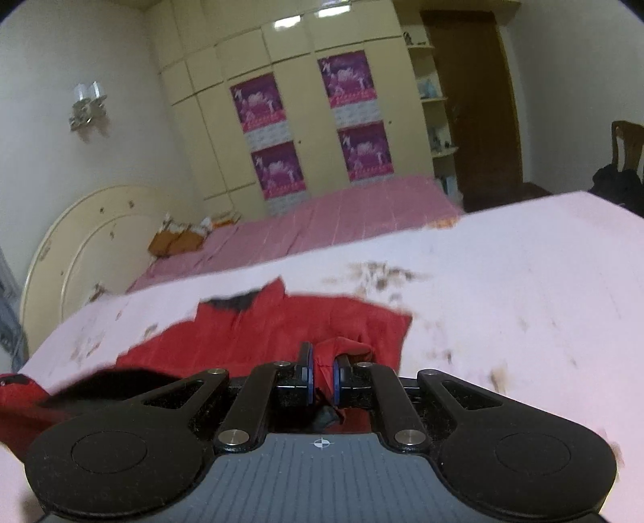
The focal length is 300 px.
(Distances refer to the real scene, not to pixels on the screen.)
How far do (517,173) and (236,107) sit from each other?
9.511 feet

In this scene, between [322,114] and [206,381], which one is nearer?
[206,381]

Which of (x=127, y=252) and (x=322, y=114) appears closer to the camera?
(x=127, y=252)

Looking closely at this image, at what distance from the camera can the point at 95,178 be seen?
1.368 metres

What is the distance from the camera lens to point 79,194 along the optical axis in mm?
1251

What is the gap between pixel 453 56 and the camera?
208.1 cm

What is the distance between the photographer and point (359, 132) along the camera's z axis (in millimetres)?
2223

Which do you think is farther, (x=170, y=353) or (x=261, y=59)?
(x=261, y=59)

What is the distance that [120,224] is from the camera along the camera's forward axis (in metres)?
1.502

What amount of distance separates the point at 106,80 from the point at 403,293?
2.352m

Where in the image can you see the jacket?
(281, 325)

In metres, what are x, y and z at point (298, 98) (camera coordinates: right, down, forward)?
(-0.203, -1.453, 2.097)

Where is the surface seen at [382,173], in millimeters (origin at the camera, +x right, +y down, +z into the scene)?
(503, -884, 2382)

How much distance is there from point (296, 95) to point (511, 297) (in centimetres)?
231.4

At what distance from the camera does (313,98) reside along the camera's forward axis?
209.5 centimetres

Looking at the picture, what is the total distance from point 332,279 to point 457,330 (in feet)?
0.939

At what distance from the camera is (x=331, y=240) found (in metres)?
1.422

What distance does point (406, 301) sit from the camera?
474mm
